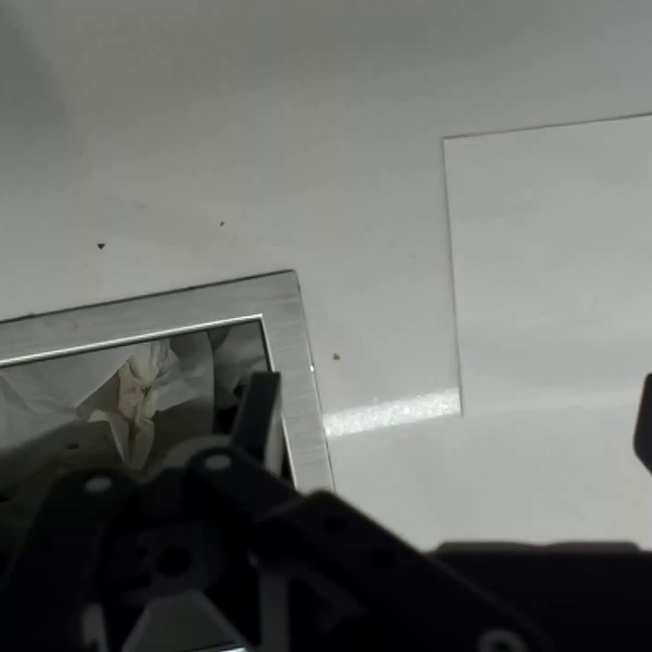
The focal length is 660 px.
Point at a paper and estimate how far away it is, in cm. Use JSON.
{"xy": [592, 202], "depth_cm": 27.8}
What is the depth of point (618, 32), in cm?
26.3
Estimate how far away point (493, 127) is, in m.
0.27
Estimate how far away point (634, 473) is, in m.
0.31
